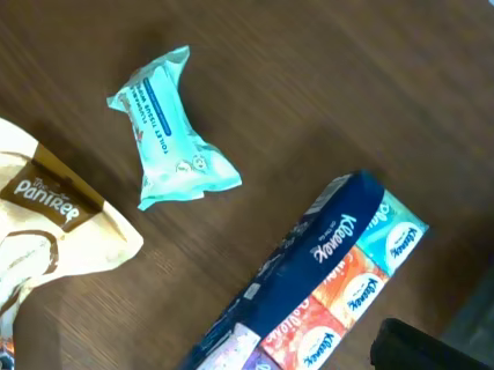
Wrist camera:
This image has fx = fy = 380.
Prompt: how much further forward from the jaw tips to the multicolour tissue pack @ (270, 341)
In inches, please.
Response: 5.0

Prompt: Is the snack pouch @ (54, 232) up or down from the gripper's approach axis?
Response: down

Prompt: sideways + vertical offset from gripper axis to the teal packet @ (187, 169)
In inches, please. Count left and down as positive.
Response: 0.1, 1.0

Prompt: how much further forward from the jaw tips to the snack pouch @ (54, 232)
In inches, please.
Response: 6.5

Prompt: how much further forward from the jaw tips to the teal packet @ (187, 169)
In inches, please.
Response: 7.8

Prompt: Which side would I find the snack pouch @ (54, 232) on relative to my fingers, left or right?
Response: left

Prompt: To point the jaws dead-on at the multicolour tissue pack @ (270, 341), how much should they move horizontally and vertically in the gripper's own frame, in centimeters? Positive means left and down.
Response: -5.6, 13.1

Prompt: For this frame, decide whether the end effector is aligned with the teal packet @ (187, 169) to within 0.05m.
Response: Yes

